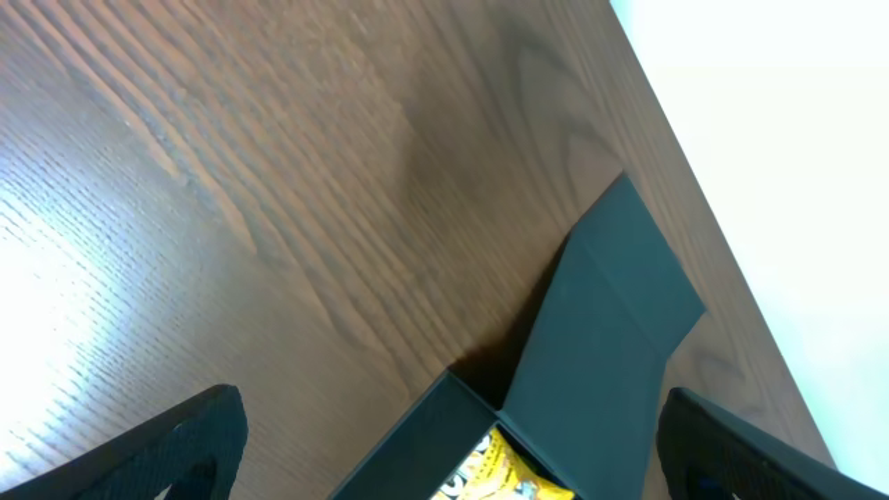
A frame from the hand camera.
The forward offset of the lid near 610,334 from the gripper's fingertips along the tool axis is 0.27 meters.
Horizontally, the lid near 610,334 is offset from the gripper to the right.
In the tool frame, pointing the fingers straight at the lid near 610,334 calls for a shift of 0.15 meters right and 0.18 meters down.
